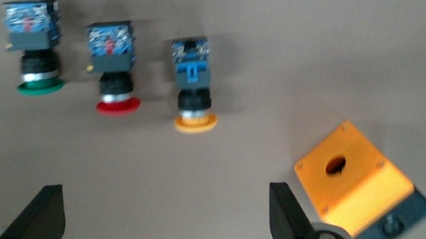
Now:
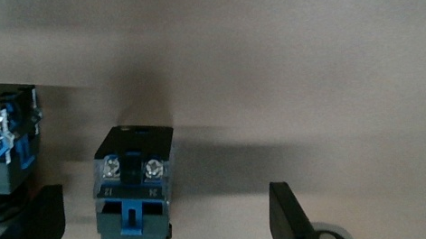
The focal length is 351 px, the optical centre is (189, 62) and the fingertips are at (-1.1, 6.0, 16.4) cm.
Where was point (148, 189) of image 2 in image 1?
[199, 57]
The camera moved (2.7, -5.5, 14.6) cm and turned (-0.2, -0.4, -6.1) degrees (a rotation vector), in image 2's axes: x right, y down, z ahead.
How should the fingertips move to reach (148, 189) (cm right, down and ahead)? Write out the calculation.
Same point in image 1: (199, 57)
Lens distortion: small
With the camera's turn undone = (199, 57) rotated by (0.2, 0.4, 6.1) degrees = (202, 57)
Shift in y = 57 - 189 = -132 px
Pixels from centre = 57 - 62 = -5 px
Depth = (focal length * move down - pixels from centre * move ahead) / shift = (351 * (-5.5) - (-5) * 14.6) / (-132) = (-1930.5 - (-73)) / (-132) = -1857.5 / (-132) = 14.1 cm
Right of the camera = (x - centre x) * depth / focal length = (148 - 189) * 14.1 / 351 = -1.6 cm
Down from the camera = (y - centre y) * depth / focal length = (189 - 62) * 14.1 / 351 = 5.1 cm
From the fingertips = (right, down, depth) - fingertips = (-1.6, 5.1, 14.1) - (-1.1, 6.0, 16.4) = (-0.5, -0.9, -2.3) cm
Would the fingertips close on that exact spot? maybe
